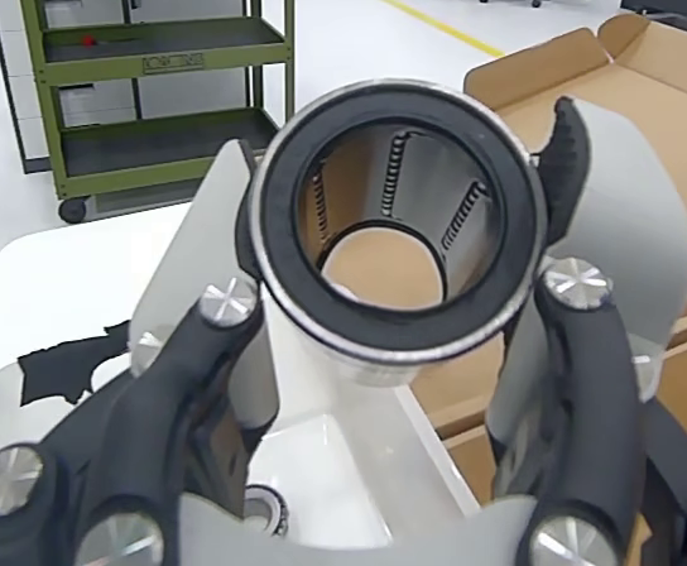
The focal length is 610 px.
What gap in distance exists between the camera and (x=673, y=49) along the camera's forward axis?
55.8 centimetres

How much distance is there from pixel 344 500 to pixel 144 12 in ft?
5.38

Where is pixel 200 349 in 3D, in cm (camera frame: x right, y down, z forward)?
(-2.0, 0.8, 8.6)

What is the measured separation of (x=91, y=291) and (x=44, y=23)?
1312 millimetres

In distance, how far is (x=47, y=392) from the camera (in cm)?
33.7

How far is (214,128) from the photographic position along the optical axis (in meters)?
1.73

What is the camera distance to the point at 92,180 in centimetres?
153.9

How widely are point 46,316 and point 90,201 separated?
1250 mm

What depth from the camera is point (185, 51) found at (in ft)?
4.66

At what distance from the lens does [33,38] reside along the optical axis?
1.33 m

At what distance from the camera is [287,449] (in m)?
0.40

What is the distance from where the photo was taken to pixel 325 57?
8.250 feet

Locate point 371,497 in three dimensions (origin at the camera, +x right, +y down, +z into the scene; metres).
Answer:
(0.015, 0.119, 0.377)

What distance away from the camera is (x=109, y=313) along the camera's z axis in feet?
1.64

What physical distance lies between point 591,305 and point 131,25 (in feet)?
5.87

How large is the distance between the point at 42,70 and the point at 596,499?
157.7cm

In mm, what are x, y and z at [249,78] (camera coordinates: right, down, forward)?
(-303, -622, 1784)

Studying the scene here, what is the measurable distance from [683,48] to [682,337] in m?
0.35
